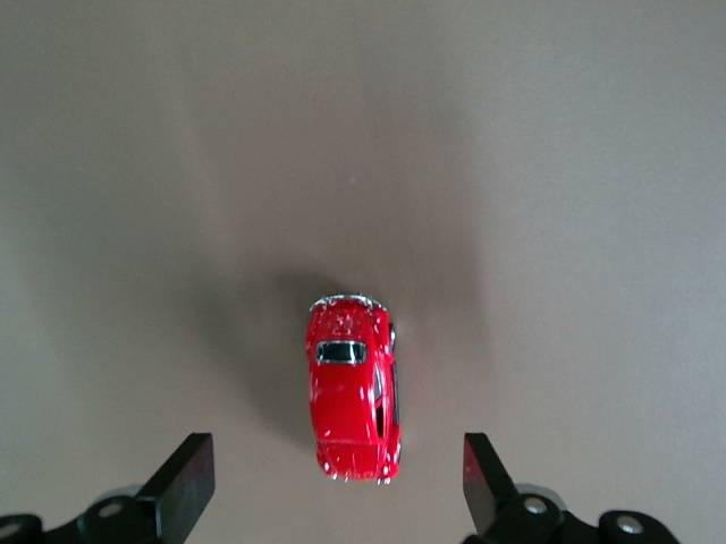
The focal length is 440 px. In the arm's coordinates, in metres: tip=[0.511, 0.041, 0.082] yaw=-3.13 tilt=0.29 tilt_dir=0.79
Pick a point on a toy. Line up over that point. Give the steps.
Toy: at (352, 333)
Spot straight below the gripper: (365, 379)
Offset right in the picture: about -0.007 m
Offset up in the picture: about 0.021 m
Picture right, in the arm's axes = (cos(yaw), sin(yaw)) = (cos(-3.13), sin(-3.13)) = (-1.000, -0.012)
Picture up, in the arm's axes = (-sin(yaw), cos(yaw)) = (0.012, -1.000)
Move = offset right * picture right + offset up * picture up = -0.007 * (-1.000, -0.012) + 0.021 * (0.012, -1.000) = (0.007, -0.021) m
New position = tip + move = (0.511, 0.041) + (0.007, -0.021) = (0.518, 0.020) m
Distance to move = sqrt(0.007^2 + (-0.021)^2) = 0.022 m
Already lined up (within 0.02 m)? 0.022 >= 0.02, so no
